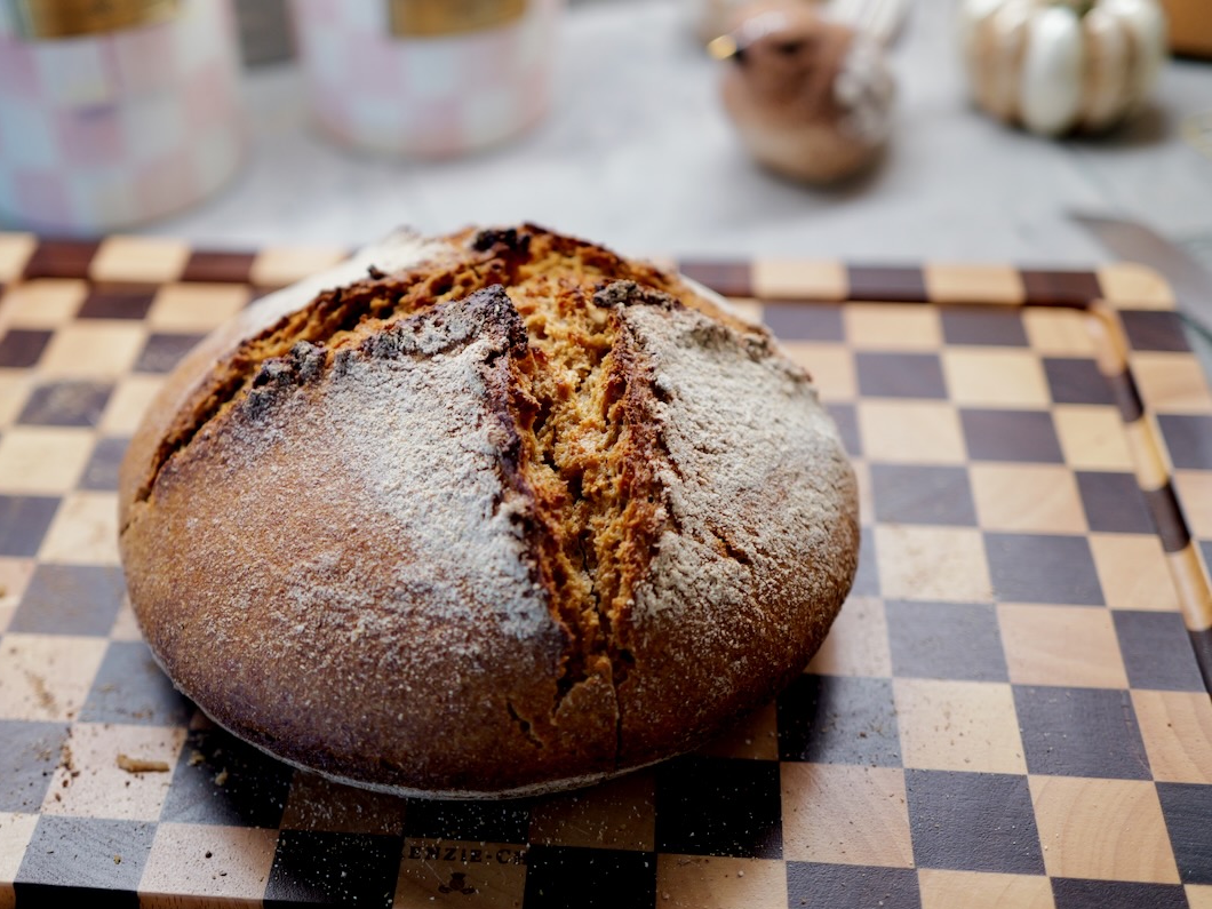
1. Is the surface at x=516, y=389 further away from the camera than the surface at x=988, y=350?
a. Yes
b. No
b. No
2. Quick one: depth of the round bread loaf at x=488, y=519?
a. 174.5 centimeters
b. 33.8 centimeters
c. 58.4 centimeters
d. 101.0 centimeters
c. 58.4 centimeters
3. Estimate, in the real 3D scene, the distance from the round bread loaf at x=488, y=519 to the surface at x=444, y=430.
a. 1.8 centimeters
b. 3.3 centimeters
b. 3.3 centimeters
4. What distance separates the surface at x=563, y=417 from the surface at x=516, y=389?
2.0 centimeters.
